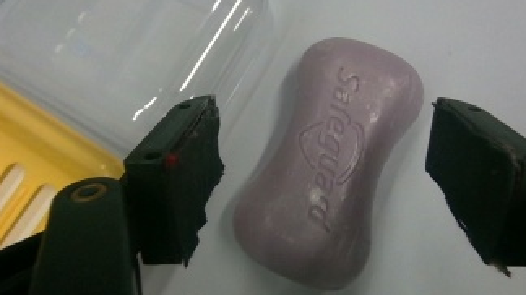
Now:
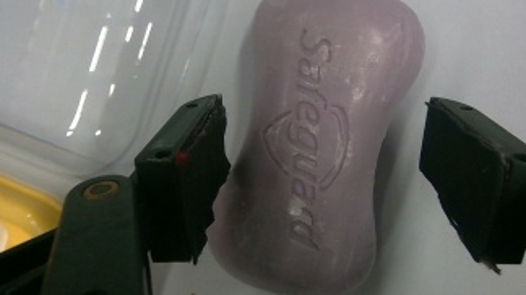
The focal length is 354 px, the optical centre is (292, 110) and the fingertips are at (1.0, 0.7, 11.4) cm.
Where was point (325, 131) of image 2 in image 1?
[346, 140]
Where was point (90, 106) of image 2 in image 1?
[154, 107]
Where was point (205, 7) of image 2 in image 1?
[260, 49]
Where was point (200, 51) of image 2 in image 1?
[249, 80]
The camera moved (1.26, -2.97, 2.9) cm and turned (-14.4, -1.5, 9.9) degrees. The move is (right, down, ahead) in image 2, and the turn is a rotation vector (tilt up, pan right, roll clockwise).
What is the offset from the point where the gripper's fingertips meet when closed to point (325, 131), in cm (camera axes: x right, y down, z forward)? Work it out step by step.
In image 1: (346, 140)
Lens distortion: small
With the camera's turn undone = (346, 140) rotated by (14.4, 1.5, -9.9) degrees = (353, 40)
Disparity in y = 40 − 131 = -91 px
Pixels from centre = 40 − 110 = -70 px
Depth = (focal length × move down − pixels from centre × move ahead) / disparity = (354 × (-2.97) − (-70) × 2.9) / (-91) = (-1051.38 − (-203)) / (-91) = -848.38 / (-91) = 9.3 cm
Right of the camera = (x − centre x) × depth / focal length = (325 − 292) × 9.3 / 354 = 0.9 cm
Down from the camera = (y − centre y) × depth / focal length = (131 − 110) × 9.3 / 354 = 0.6 cm
From the fingertips = (right, down, depth) − fingertips = (0.9, 0.6, 9.3) − (1.0, 0.7, 11.4) = (-0.1, -0.1, -2.1) cm
Between the fingers? yes
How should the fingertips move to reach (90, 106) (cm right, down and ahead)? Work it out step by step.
In image 1: (154, 107)
Lens distortion: small
With the camera's turn undone = (154, 107) rotated by (14.4, 1.5, -9.9) degrees = (155, 41)
Disparity in x = 155 − 90 = 65 px
Pixels from centre = 155 − 292 = -137 px
Depth = (focal length × move right − pixels from centre × move ahead) / disparity = (354 × 1.26 − (-137) × 2.9) / 65 = (446.04 − (-397.3)) / 65 = 843.34 / 65 = 13.0 cm
Right of the camera = (x − centre x) × depth / focal length = (90 − 292) × 13.0 / 354 = -7.4 cm
Down from the camera = (y − centre y) × depth / focal length = (106 − 110) × 13.0 / 354 = -0.1 cm
From the fingertips = (right, down, depth) − fingertips = (-7.4, -0.1, 13.0) − (1.0, 0.7, 11.4) = (-8.4, -0.8, 1.6) cm
Between the fingers? no
